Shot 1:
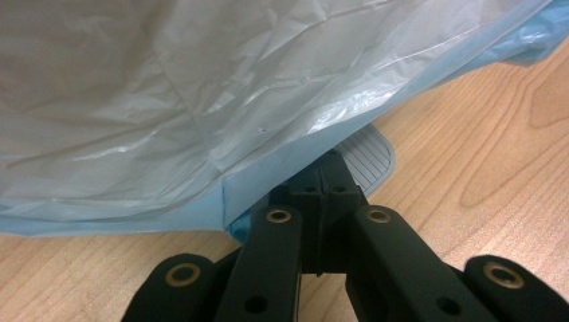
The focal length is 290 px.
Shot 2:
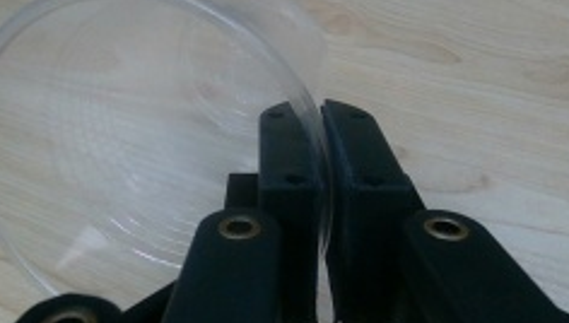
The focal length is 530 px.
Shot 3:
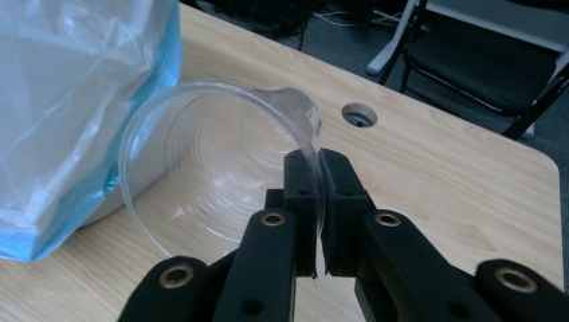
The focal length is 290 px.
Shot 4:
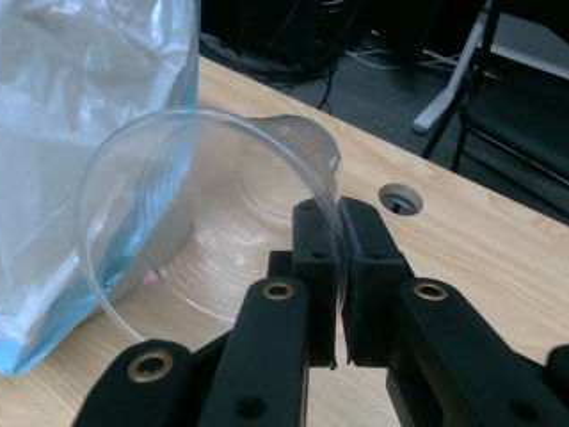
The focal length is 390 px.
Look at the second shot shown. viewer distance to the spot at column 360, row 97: 23.0 cm
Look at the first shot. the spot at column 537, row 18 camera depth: 6.6 cm
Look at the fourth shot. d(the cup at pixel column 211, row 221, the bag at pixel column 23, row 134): 8.3 cm
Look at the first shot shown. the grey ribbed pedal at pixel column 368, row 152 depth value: 12.6 cm
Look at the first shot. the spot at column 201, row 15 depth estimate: 4.2 cm
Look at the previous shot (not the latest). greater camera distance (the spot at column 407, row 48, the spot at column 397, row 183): The spot at column 407, row 48
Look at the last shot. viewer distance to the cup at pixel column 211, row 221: 17.6 cm
